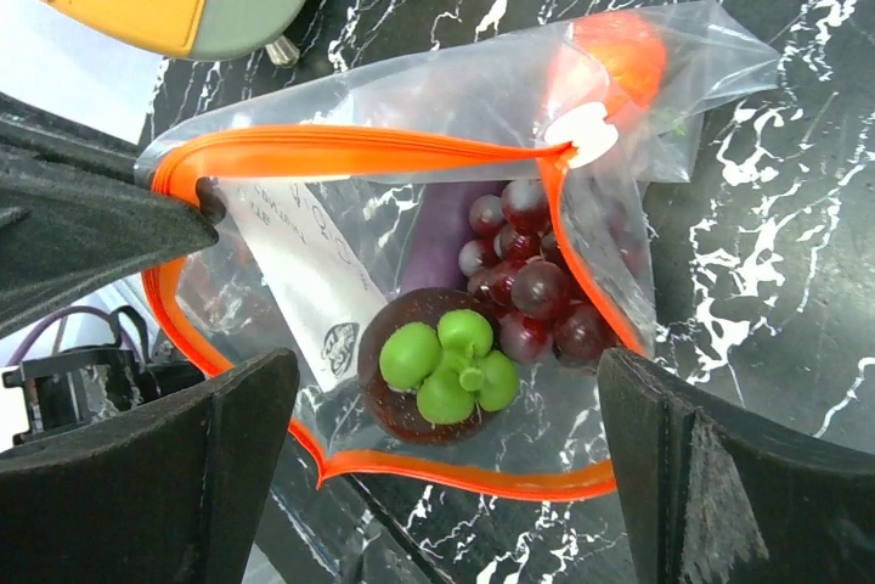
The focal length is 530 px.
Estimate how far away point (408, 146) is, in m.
0.114
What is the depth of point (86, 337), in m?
0.505
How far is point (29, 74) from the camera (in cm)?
52.4
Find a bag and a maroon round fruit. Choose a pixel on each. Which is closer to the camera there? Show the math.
Bag: pixel (348, 164), depth ≈ 11.5 cm
Maroon round fruit: pixel (541, 295), depth ≈ 17.9 cm
Comparison: 11.5 < 17.9
Closer: bag
